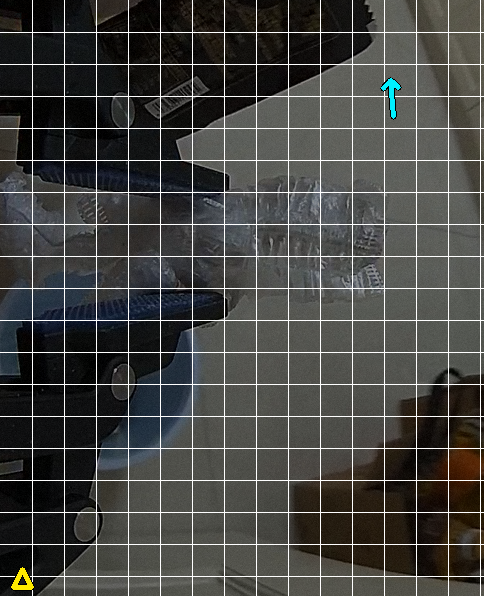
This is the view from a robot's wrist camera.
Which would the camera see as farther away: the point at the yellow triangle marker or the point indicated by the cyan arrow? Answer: The point indicated by the cyan arrow
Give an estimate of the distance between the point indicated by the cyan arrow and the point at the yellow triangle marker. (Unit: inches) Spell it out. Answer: Sixty-three inches
